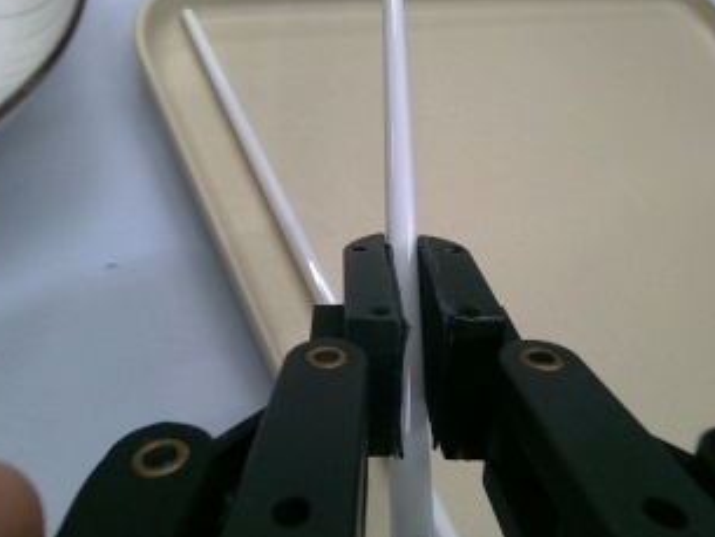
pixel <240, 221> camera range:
14.8 cm
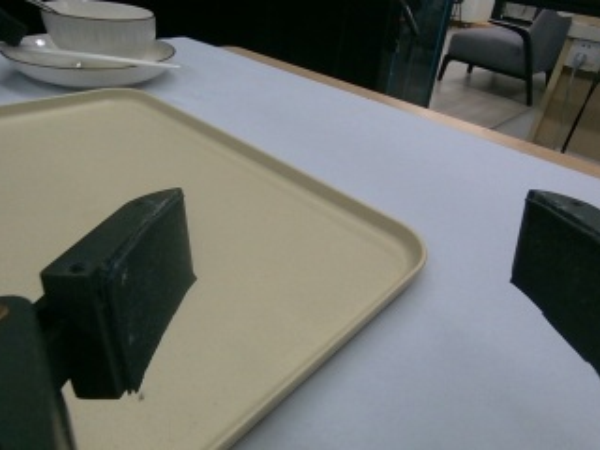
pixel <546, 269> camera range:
9.2 cm
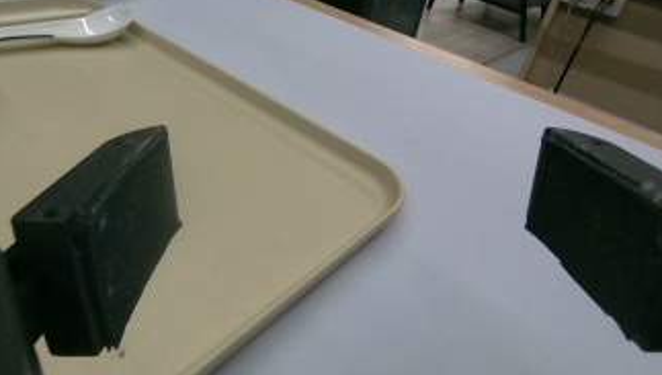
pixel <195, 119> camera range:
28.9 cm
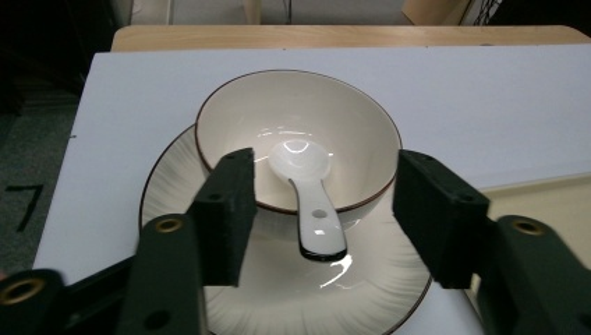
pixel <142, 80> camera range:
29.0 cm
